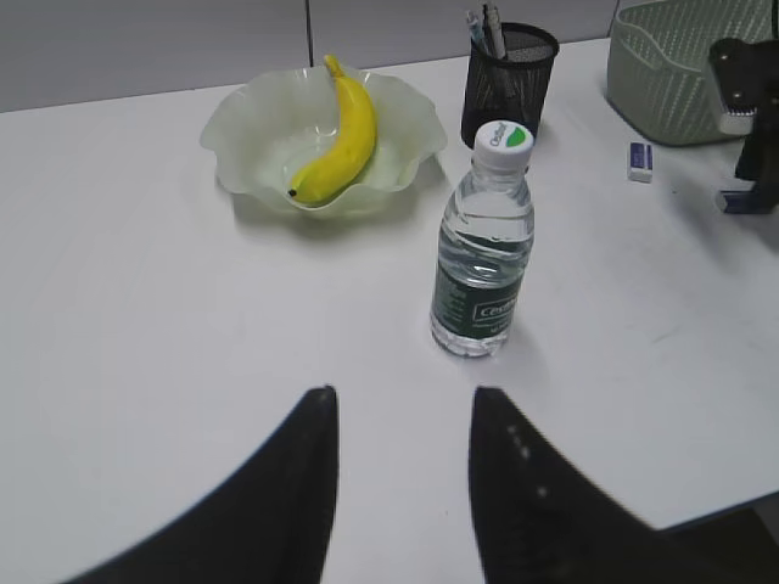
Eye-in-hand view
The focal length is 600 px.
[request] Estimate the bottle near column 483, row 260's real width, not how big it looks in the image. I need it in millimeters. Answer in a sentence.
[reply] The real-world width of the bottle near column 483, row 260 is close to 56 millimeters.
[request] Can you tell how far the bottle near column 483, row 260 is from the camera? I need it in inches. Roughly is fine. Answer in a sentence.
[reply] Measured from the camera, the bottle near column 483, row 260 is 14 inches away.
